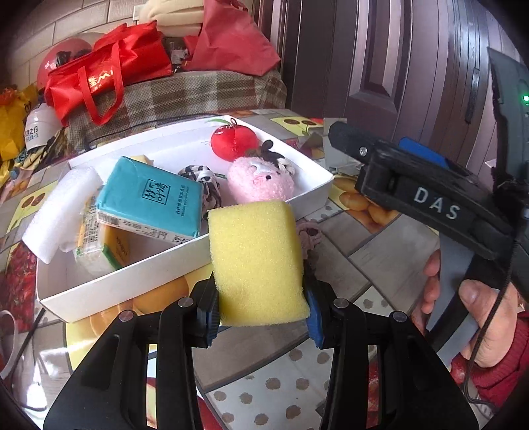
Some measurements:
If you faced the camera, which of your ears, left or right, would be nearer to the teal tissue pack? right
If someone behind the camera can't find the pink plush, should I say check to the left or right of the teal tissue pack? right
